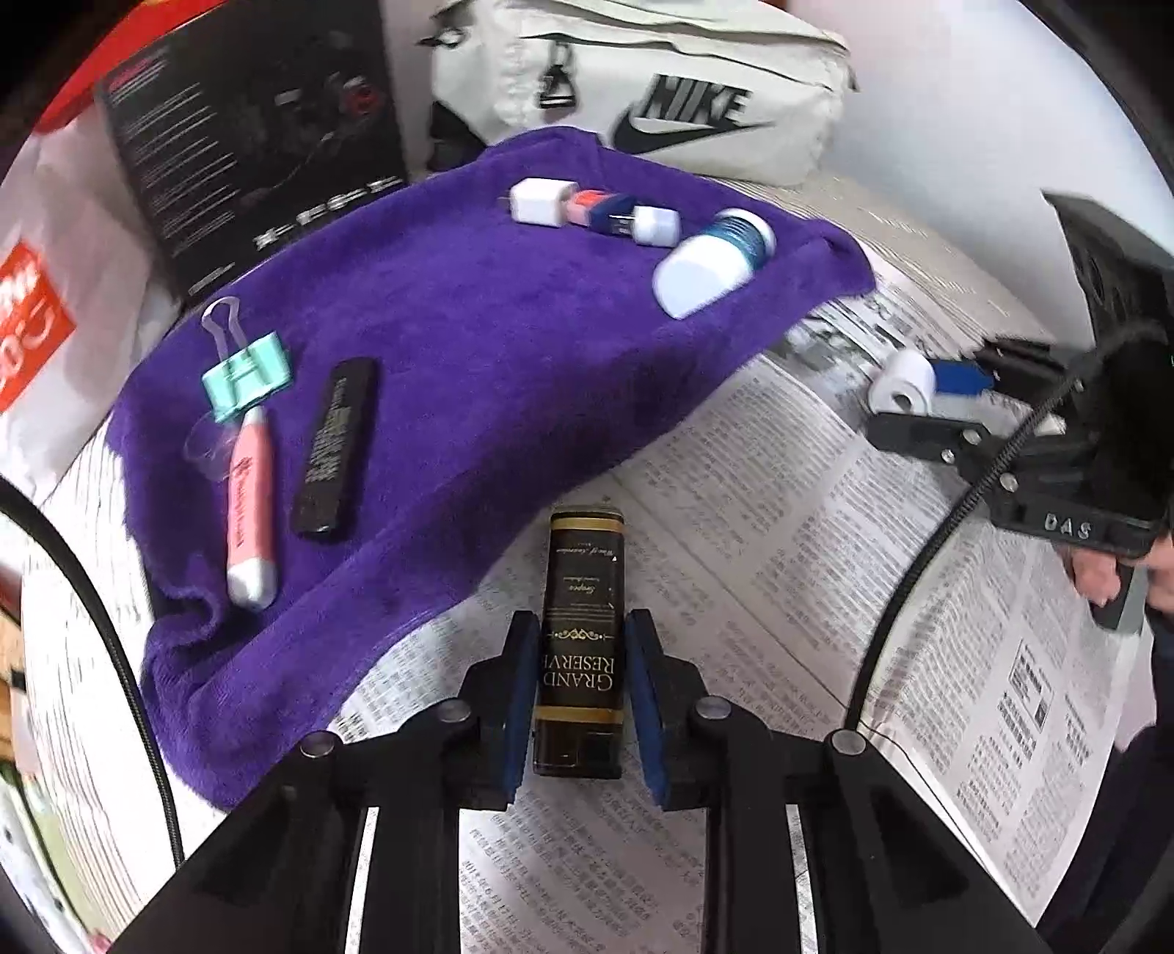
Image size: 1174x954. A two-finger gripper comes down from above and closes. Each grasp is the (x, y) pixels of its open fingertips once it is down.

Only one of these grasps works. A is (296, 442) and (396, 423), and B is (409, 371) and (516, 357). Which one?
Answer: A

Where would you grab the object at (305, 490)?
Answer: [[293, 451], [394, 437]]

